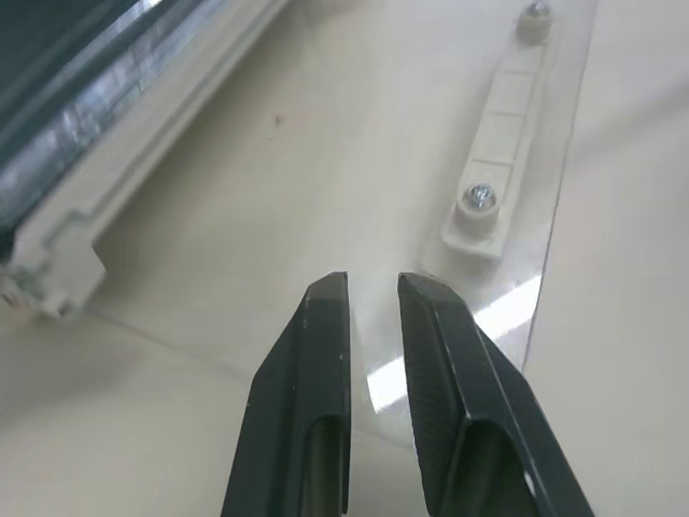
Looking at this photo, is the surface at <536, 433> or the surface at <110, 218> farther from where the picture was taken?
the surface at <110, 218>
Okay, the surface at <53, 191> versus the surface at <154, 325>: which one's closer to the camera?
the surface at <53, 191>
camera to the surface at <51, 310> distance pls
121 millimetres
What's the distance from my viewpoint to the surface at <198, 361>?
138 millimetres
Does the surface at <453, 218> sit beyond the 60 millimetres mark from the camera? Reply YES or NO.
YES
